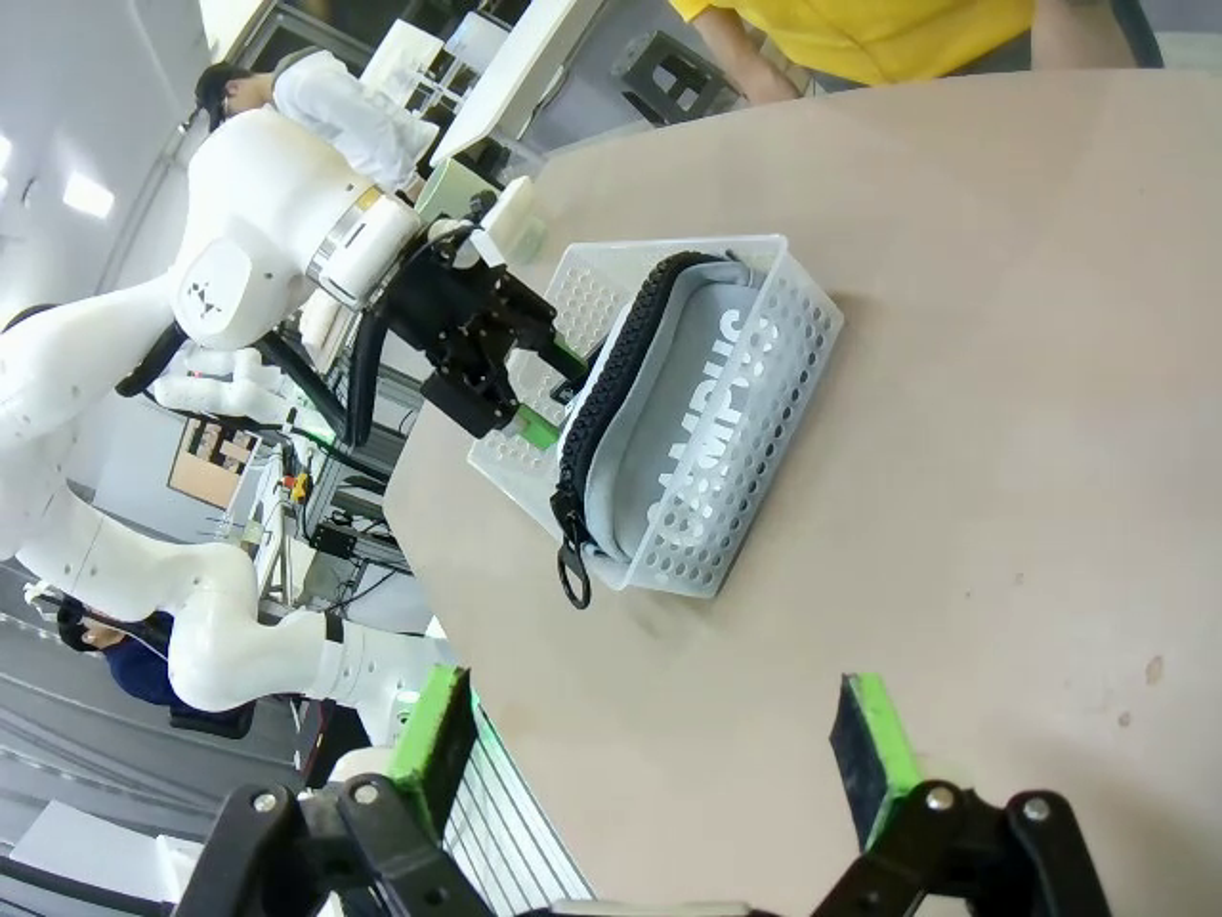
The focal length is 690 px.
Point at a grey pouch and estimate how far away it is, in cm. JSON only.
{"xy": [625, 421], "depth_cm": 39.0}
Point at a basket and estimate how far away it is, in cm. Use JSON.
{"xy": [766, 363], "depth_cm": 37.3}
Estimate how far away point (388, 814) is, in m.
0.09
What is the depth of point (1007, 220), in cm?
32.1
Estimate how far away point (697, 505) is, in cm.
37.9
